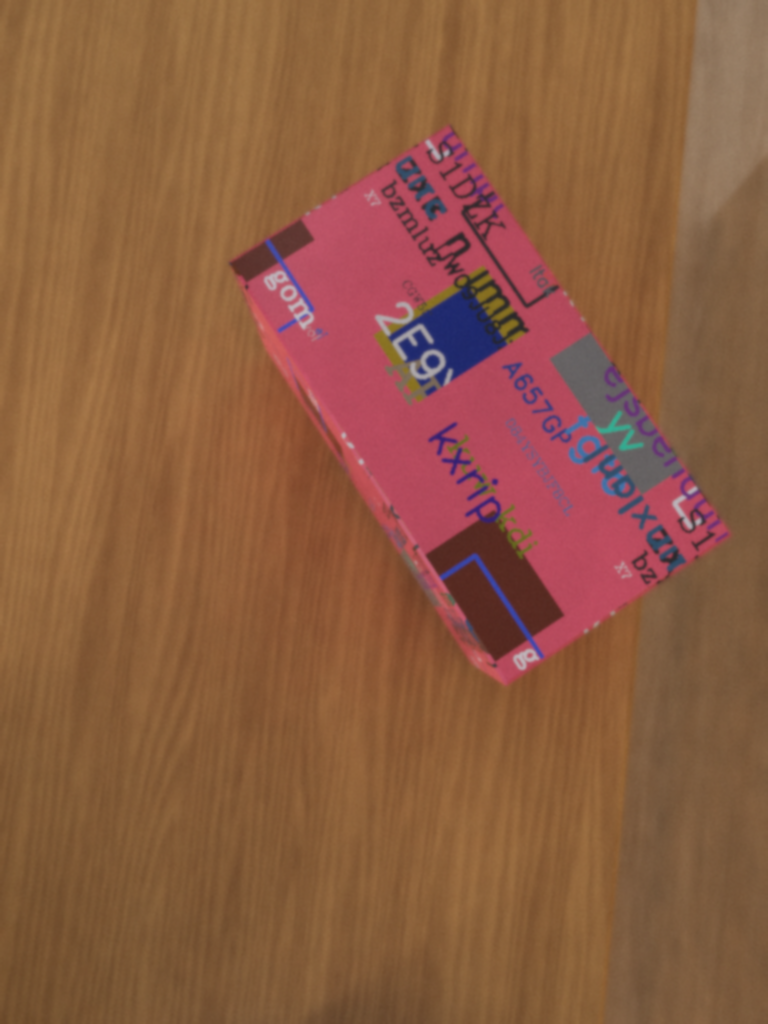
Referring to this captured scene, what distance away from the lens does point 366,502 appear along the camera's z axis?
288mm

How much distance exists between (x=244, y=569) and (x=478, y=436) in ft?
0.344

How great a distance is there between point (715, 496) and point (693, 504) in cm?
92.5

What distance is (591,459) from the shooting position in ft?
0.700

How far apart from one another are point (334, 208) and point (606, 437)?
0.270ft

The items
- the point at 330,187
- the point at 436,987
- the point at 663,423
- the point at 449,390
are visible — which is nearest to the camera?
the point at 449,390

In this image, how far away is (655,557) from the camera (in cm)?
21.1

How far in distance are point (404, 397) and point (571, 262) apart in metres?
0.114

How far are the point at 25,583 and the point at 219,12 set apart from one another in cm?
19.4

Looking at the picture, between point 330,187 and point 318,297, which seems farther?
point 330,187

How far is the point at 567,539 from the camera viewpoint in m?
0.212

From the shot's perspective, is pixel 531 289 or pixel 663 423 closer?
pixel 531 289

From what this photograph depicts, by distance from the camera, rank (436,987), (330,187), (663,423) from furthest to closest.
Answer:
1. (663,423)
2. (330,187)
3. (436,987)

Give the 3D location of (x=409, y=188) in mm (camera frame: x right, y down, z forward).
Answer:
(6, -76, 219)

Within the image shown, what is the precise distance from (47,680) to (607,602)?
17.2 centimetres

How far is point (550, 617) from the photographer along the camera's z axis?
0.689ft

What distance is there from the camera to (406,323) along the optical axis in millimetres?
216

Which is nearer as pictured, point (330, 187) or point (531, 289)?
point (531, 289)

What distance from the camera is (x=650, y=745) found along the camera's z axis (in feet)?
3.807

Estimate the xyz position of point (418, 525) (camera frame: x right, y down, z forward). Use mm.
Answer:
(8, 3, 212)

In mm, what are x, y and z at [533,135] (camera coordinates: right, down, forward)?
(48, -121, 303)

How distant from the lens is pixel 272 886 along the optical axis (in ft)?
0.918

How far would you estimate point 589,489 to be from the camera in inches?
8.38
